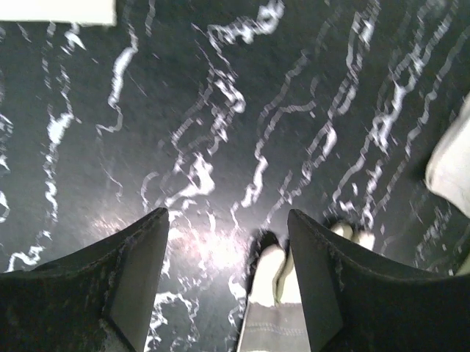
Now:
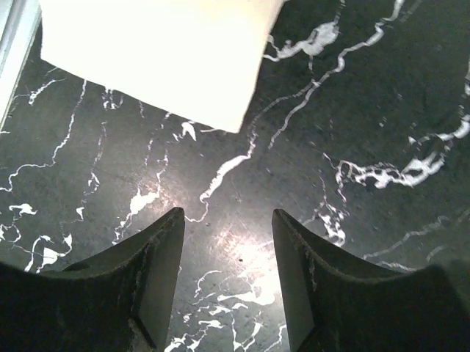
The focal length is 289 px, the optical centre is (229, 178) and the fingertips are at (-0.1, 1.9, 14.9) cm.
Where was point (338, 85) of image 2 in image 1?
out of view
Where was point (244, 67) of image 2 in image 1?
out of view
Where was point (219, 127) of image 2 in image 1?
[97, 23]
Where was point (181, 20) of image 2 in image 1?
out of view
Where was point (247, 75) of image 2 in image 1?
out of view
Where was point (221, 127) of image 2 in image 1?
[98, 22]
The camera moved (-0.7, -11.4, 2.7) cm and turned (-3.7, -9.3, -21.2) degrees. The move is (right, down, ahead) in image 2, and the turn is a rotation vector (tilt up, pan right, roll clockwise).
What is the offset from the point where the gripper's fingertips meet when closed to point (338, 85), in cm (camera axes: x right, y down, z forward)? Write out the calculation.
Same point in image 1: out of view, so can't triangulate
Depth by eye ≈ 16.9 cm
Right of the camera = (x − centre x) × depth ÷ focal length = (338 − 229) × 16.9 ÷ 289 = 6.4 cm
Down from the camera = (y − centre y) × depth ÷ focal length = (85 − 178) × 16.9 ÷ 289 = -5.4 cm
Offset = (right, down, depth) − fingertips = (6.4, -5.4, 16.9) − (-0.1, 1.9, 14.9) = (6.5, -7.3, 2.0) cm
Between the fingers? no
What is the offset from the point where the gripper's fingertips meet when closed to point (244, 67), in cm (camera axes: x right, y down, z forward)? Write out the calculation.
Same point in image 1: out of view, so can't triangulate
Depth by eye ≈ 16.1 cm
Right of the camera = (x − centre x) × depth ÷ focal length = (244 − 229) × 16.1 ÷ 289 = 0.8 cm
Down from the camera = (y − centre y) × depth ÷ focal length = (67 − 178) × 16.1 ÷ 289 = -6.2 cm
Offset = (right, down, depth) − fingertips = (0.8, -6.2, 16.1) − (-0.1, 1.9, 14.9) = (0.9, -8.1, 1.2) cm
Between the fingers? no
